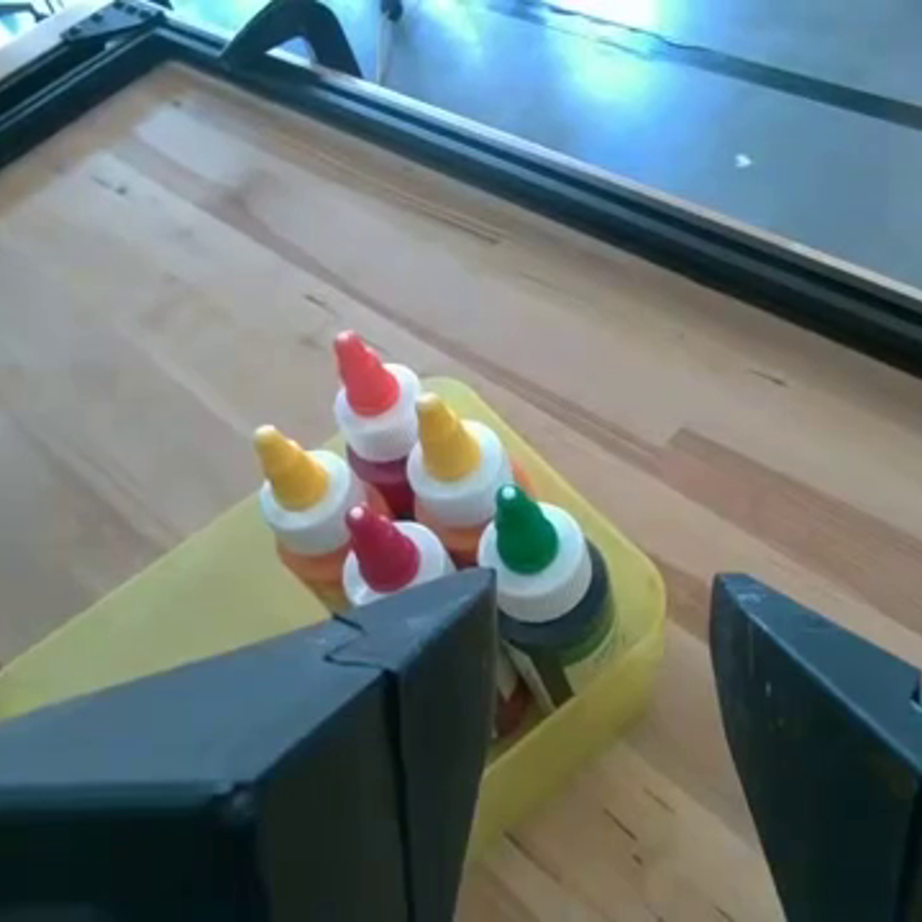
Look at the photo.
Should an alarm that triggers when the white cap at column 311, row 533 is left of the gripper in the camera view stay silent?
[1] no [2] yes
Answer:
1
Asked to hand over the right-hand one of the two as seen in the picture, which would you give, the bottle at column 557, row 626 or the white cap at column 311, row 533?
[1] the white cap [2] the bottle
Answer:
2
